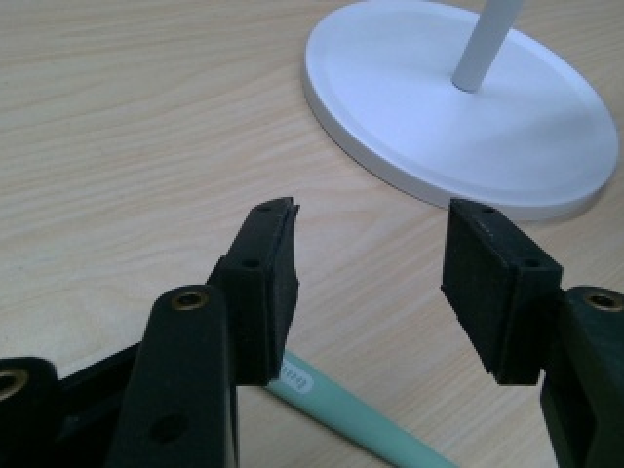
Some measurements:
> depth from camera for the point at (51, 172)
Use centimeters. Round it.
20
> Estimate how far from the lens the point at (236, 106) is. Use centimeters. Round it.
24
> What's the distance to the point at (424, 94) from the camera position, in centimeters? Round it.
25
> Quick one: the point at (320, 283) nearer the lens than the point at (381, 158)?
yes
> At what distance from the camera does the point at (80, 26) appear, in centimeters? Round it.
26
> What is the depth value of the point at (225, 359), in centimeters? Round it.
6
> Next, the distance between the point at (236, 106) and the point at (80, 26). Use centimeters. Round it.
11
